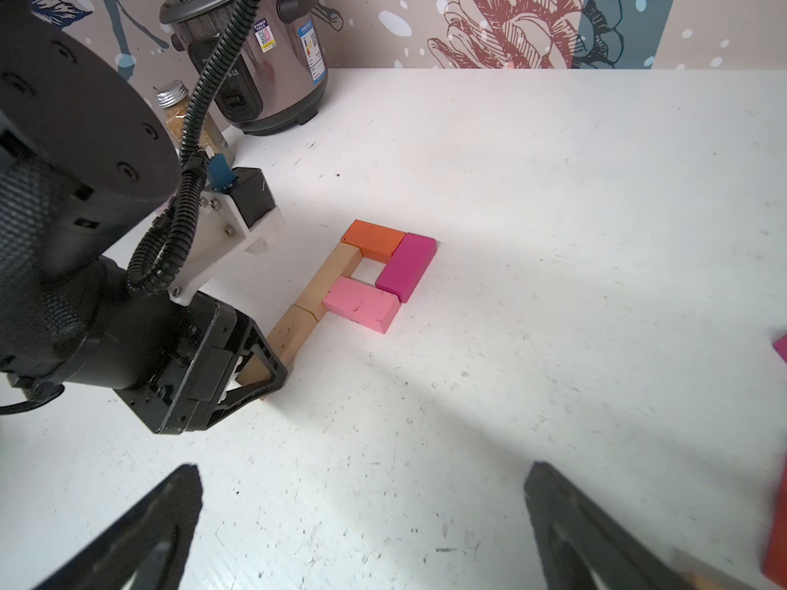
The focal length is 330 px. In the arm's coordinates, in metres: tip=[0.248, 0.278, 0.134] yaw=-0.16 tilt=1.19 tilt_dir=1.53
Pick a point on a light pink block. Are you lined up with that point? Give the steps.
Light pink block: at (354, 300)
Going straight down, the gripper lands at: (425, 538)
Offset right in the image ~ -0.039 m
Offset up in the image ~ 0.153 m
Image right, in the arm's axes = (cos(yaw), sin(yaw)) = (cos(-0.16), sin(-0.16)) = (0.987, -0.159)
Image up, in the arm's axes = (-sin(yaw), cos(yaw)) = (0.159, 0.987)
Move = offset right * image right + offset up * image up = -0.039 * (0.987, -0.159) + 0.153 * (0.159, 0.987) = (-0.014, 0.157) m
Goal = tip + move = (0.248, 0.278) + (-0.014, 0.157) = (0.234, 0.435) m
Distance to move = sqrt((-0.014)**2 + 0.157**2) = 0.158 m
Lined up (within 0.02 m)? 0.158 >= 0.02, so no
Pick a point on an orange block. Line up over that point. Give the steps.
Orange block: at (378, 240)
Going straight down, the gripper lands at: (425, 538)
Offset right in the image ~ -0.017 m
Offset up in the image ~ 0.213 m
Image right, in the arm's axes = (cos(yaw), sin(yaw)) = (cos(-0.16), sin(-0.16)) = (0.987, -0.159)
Image up, in the arm's axes = (-sin(yaw), cos(yaw)) = (0.159, 0.987)
Move = offset right * image right + offset up * image up = -0.017 * (0.987, -0.159) + 0.213 * (0.159, 0.987) = (0.017, 0.213) m
Goal = tip + move = (0.248, 0.278) + (0.017, 0.213) = (0.265, 0.491) m
Distance to move = sqrt(0.017**2 + 0.213**2) = 0.214 m
Already lined up (within 0.02 m)? 0.214 >= 0.02, so no
